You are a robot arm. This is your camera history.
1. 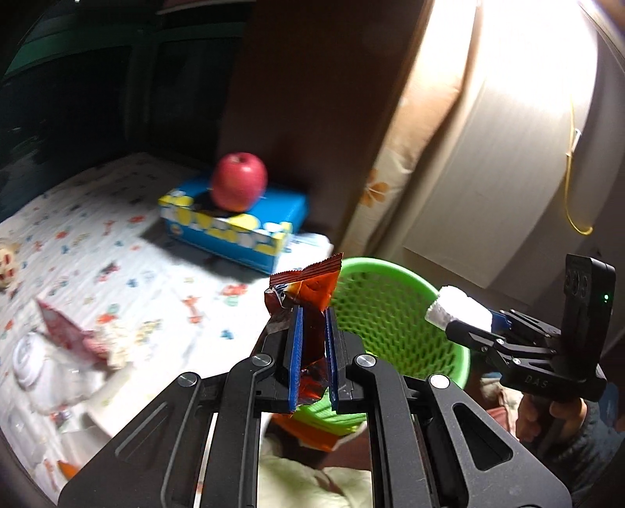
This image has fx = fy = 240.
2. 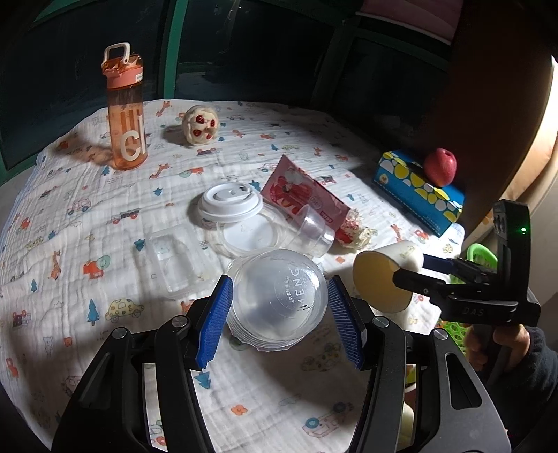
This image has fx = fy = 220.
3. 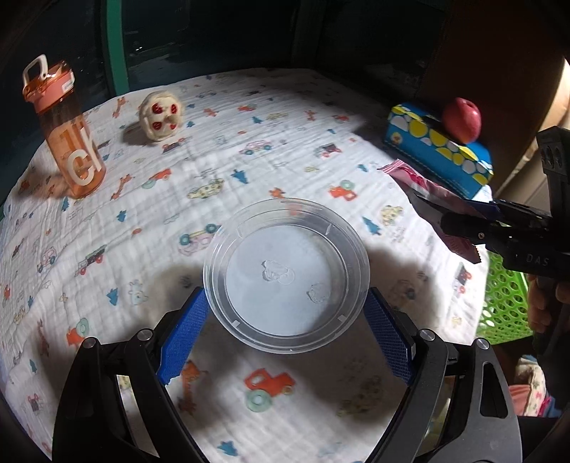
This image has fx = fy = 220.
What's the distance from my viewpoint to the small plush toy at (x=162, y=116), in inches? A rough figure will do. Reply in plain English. From the viewpoint of this photo, the small plush toy at (x=162, y=116) is 11 inches away.
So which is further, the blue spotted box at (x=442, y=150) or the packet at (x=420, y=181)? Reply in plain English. In terms of distance to the camera, between the blue spotted box at (x=442, y=150) and the packet at (x=420, y=181) the larger belongs to the blue spotted box.
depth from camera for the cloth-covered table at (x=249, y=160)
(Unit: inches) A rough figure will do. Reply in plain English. The distance between the lens and the cloth-covered table at (x=249, y=160) is 12 inches.
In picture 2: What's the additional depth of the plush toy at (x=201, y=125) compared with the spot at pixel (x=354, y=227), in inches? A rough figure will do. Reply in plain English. The depth gap between the spot at pixel (x=354, y=227) and the farther plush toy at (x=201, y=125) is 4 inches.
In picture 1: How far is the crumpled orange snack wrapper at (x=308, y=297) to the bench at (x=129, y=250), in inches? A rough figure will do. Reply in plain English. The bench at (x=129, y=250) lies at a distance from the crumpled orange snack wrapper at (x=308, y=297) of about 16 inches.
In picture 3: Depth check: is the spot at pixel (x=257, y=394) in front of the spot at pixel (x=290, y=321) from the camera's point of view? nope
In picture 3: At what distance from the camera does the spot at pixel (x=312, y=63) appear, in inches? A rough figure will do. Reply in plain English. The spot at pixel (x=312, y=63) sits 26 inches from the camera.
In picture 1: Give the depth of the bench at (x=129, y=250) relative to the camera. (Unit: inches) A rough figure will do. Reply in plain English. Seen from the camera, the bench at (x=129, y=250) lies at a depth of 13 inches.
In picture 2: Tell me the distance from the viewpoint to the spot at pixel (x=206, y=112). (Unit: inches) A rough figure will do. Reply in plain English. Seen from the camera, the spot at pixel (x=206, y=112) lies at a depth of 15 inches.
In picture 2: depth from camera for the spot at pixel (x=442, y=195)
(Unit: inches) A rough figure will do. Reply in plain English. The spot at pixel (x=442, y=195) is at a depth of 14 inches.
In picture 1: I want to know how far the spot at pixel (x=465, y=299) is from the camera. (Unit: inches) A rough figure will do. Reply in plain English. Measured from the camera, the spot at pixel (x=465, y=299) is 8 inches away.
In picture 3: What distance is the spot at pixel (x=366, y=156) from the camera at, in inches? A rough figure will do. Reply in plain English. The depth of the spot at pixel (x=366, y=156) is 14 inches.
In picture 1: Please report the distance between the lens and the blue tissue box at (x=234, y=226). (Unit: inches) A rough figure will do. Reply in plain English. The blue tissue box at (x=234, y=226) sits 13 inches from the camera.
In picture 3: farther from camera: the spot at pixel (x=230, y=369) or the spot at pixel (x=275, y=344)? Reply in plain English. Between the spot at pixel (x=230, y=369) and the spot at pixel (x=275, y=344), the object deeper in the scene is the spot at pixel (x=230, y=369).
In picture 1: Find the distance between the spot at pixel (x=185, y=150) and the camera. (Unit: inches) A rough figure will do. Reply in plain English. The spot at pixel (x=185, y=150) appears at a camera distance of 24 inches.
